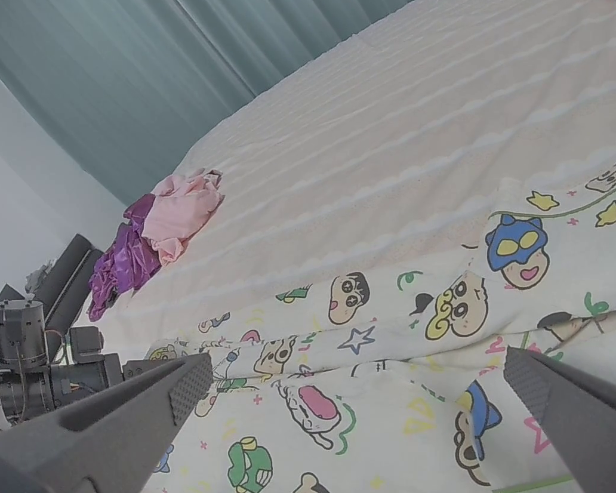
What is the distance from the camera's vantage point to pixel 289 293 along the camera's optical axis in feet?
0.984

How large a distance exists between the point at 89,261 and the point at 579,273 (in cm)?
274.2

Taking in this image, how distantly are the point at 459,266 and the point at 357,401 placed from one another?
0.114m

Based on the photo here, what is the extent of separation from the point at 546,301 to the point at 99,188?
2.933 meters

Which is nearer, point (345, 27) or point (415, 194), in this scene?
point (415, 194)

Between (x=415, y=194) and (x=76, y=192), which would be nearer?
(x=415, y=194)

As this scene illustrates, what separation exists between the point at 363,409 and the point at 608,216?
0.603 feet

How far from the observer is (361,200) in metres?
0.332

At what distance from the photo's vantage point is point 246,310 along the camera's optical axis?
0.334 m

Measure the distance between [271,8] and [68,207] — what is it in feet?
6.830

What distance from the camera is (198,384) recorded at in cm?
9.7

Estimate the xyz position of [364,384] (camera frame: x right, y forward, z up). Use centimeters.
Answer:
(3.3, 18.2, -8.6)

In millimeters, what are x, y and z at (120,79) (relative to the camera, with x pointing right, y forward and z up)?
(-1202, 1619, 989)

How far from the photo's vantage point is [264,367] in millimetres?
255

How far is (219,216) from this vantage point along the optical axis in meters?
0.603

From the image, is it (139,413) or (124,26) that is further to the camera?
(124,26)

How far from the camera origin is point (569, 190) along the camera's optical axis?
0.171 metres

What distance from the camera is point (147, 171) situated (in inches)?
85.27

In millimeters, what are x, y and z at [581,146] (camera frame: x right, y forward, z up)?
(218, 181, 75)

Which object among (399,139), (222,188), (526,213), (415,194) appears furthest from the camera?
(222,188)

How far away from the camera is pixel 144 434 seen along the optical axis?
2.61 inches

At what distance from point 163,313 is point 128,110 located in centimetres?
188.1

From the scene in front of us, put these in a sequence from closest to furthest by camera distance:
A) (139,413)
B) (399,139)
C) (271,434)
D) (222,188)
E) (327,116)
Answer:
(139,413), (271,434), (399,139), (327,116), (222,188)
